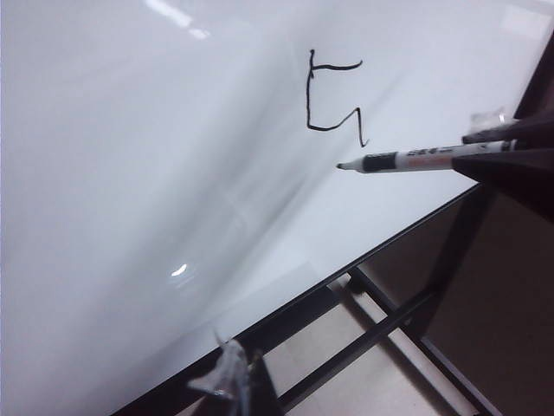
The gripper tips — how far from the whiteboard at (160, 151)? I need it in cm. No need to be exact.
18 cm
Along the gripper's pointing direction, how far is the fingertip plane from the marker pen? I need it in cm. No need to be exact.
18 cm
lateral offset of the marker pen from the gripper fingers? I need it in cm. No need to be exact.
right 11 cm
